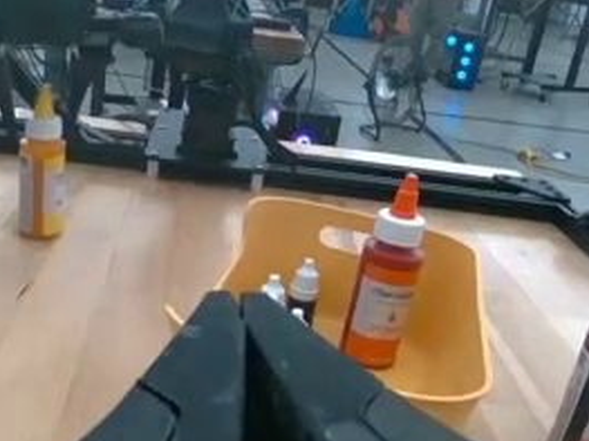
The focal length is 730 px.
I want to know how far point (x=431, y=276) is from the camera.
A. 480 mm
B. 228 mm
A
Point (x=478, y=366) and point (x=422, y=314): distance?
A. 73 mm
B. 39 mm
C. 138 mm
C
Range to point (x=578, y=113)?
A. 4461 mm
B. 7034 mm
A
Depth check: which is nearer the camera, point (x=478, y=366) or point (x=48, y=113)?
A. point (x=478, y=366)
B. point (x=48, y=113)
A
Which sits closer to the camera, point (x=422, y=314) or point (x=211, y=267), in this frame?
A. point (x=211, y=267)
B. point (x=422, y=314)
B
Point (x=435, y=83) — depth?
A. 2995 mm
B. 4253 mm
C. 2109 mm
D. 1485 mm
B
